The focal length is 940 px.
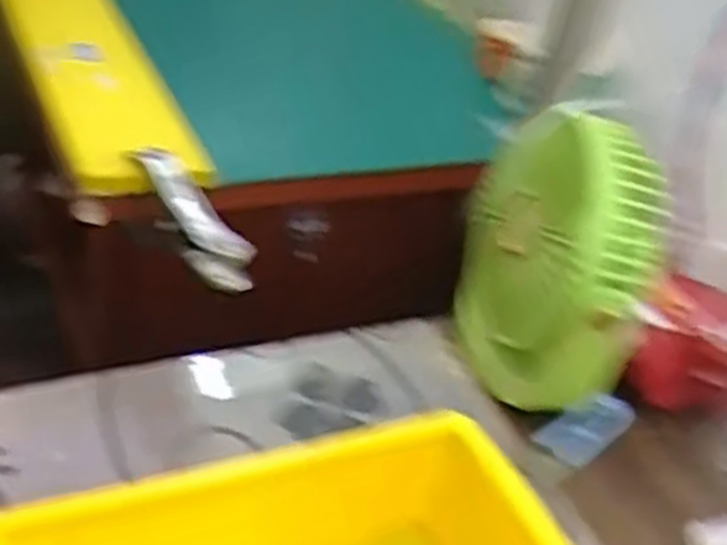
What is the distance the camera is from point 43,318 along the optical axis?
1.61 metres

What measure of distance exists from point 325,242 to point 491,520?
0.951 feet

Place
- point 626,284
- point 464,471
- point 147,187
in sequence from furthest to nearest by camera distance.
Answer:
1. point 147,187
2. point 626,284
3. point 464,471

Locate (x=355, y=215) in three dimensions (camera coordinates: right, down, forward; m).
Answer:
(-0.006, -0.042, 0.696)

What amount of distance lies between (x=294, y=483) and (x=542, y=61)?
409 mm

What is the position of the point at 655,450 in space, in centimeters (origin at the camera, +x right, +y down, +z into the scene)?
(17.7, 10.8, 57.7)

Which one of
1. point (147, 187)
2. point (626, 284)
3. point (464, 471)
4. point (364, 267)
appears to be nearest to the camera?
point (464, 471)

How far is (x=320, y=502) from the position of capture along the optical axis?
0.45 meters

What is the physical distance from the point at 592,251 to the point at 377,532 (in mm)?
191

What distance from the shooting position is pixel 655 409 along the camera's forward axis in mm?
608

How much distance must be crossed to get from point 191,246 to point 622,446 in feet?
0.95

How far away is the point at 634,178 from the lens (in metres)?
0.52

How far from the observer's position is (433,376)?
0.62 meters

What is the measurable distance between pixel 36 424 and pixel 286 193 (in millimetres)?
230

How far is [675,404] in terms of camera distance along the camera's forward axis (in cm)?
60.7

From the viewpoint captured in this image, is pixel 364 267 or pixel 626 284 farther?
pixel 364 267

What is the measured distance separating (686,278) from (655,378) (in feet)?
0.45

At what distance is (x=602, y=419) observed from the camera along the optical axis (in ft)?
1.97

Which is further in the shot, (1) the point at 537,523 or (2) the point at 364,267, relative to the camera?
(2) the point at 364,267

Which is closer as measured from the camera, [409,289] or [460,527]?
[460,527]

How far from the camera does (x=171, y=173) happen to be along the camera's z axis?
0.58 metres

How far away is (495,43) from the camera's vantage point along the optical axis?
814 mm

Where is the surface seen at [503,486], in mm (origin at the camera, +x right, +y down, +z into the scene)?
(72, 110, 485)
